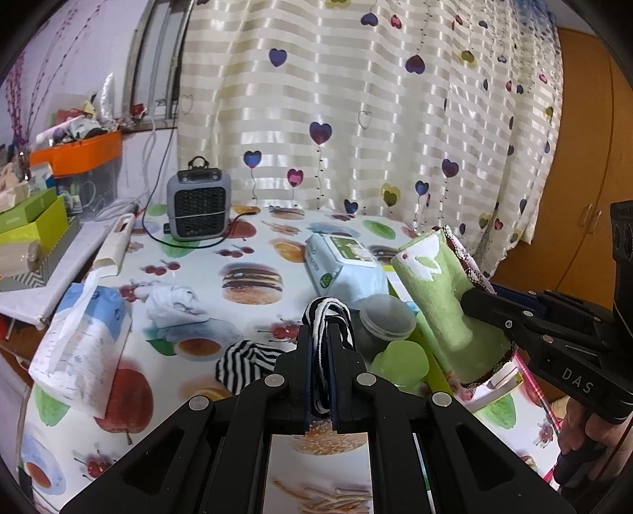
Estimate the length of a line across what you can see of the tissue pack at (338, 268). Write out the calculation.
Actual span ≈ 9.8 cm
Endpoints: (312, 280), (370, 254)
Span in the image = √((370 - 312)² + (280 - 254)²) = 64 px
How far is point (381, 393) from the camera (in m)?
0.069
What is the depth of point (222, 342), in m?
0.264
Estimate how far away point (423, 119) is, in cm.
53.9
